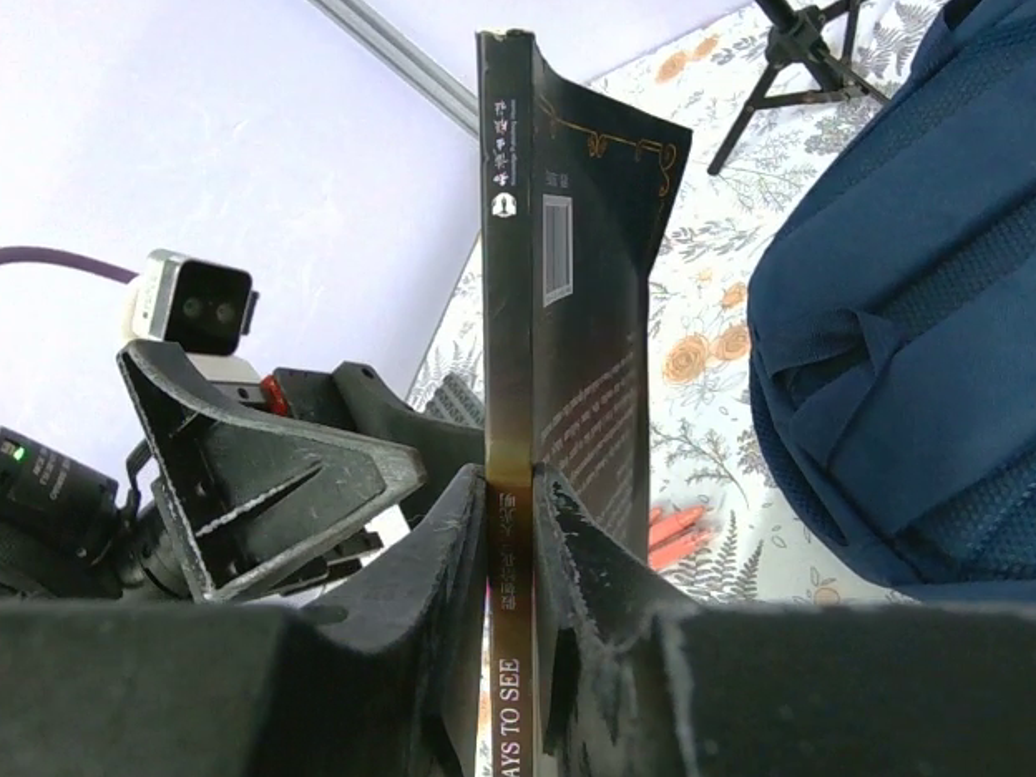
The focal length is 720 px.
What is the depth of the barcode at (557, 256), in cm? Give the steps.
Actual size ~ 2.1 cm
Edges: (557, 196), (557, 299)
Size in pixels = 299 - 196 = 103 px
Depth = focal length * actual size / size in pixels = 720 * 2.1 / 103 = 14.7 cm
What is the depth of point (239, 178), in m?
0.779
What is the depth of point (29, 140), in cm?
66.4
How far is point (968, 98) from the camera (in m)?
0.341
